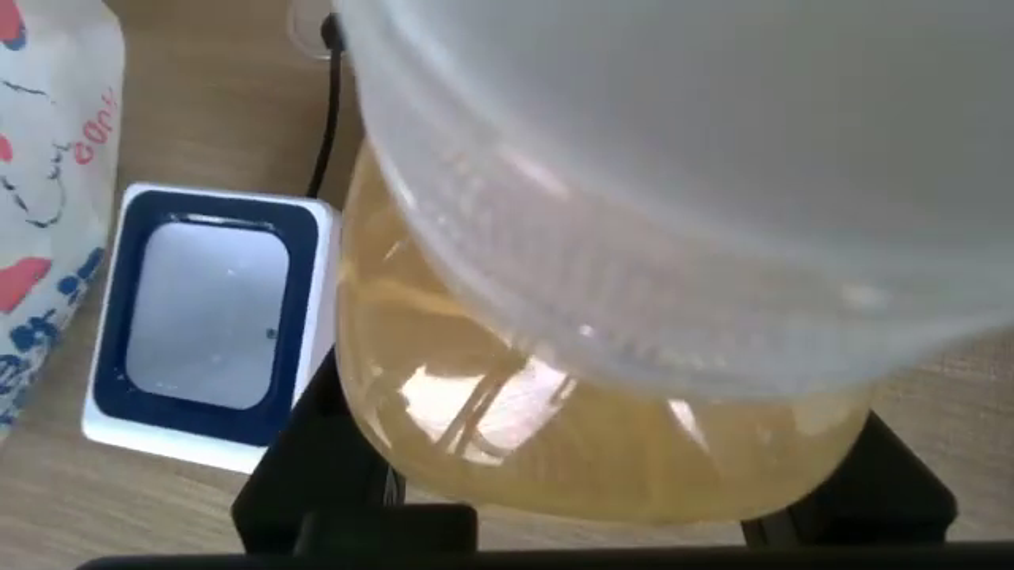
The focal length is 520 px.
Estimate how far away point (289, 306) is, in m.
0.184
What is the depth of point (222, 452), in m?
0.179
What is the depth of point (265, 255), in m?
0.188
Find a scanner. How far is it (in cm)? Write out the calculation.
Pixel: (206, 333)
Edge pixels: (192, 460), (241, 194)
Size in the image = sqrt((241 - 192)^2 + (460 - 194)^2) = 270 px
Actual size: about 9.8 cm
Distance from the camera = focal length * actual size / size in the image = 520 * 9.8 / 270 = 18.9 cm
